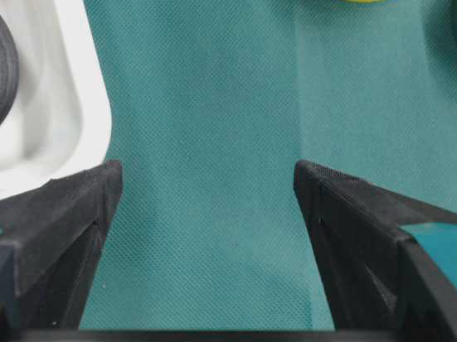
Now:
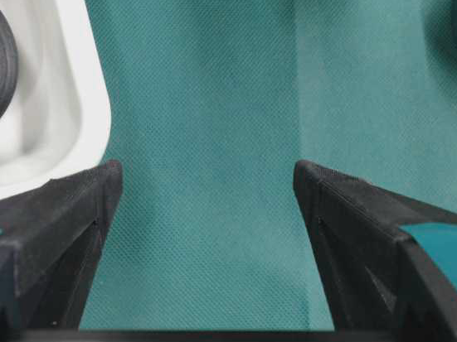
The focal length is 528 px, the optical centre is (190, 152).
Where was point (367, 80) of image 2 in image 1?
[368, 81]
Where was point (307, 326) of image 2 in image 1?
[309, 327]
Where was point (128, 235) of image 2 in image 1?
[130, 238]
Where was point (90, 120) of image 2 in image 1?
[91, 124]
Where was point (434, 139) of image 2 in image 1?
[435, 139]
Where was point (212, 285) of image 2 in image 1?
[215, 287]
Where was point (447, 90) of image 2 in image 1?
[448, 90]
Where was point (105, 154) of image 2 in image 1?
[106, 157]
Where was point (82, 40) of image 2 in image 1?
[82, 45]
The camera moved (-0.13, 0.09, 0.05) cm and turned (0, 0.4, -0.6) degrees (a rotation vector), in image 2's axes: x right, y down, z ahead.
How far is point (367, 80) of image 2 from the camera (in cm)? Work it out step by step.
Same point in image 1: (368, 81)
Lens distortion: small
Corrected for the turn = (368, 81) rotated by (0, -0.4, 0.6) degrees = (365, 83)
Disparity in y = 83 - 80 = 3 px, too small to triangulate
Depth by eye ≈ 23.0 cm
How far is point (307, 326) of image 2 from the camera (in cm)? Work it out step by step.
Same point in image 1: (309, 327)
Lens distortion: small
Corrected for the turn = (309, 327) rotated by (0, -0.4, 0.6) degrees = (303, 328)
Disparity in x = 303 - 307 = -4 px, too small to triangulate
Depth by eye ≈ 21.6 cm
